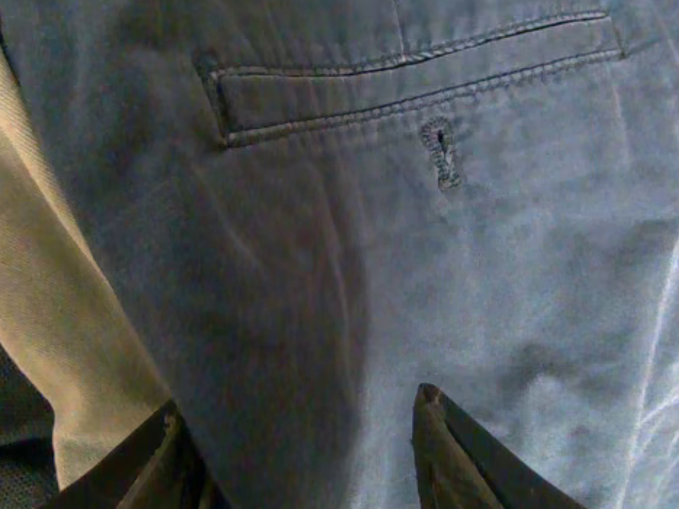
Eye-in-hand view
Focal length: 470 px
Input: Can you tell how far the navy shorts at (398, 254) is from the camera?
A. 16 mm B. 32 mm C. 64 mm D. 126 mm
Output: D
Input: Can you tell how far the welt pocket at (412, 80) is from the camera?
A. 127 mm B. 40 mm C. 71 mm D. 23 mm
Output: A
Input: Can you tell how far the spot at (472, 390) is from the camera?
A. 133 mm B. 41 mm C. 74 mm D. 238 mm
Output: A
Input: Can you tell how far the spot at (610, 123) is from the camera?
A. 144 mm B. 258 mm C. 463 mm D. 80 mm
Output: A
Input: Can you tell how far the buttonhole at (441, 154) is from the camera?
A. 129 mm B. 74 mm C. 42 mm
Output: A
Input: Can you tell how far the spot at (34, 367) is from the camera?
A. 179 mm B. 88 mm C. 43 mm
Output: B
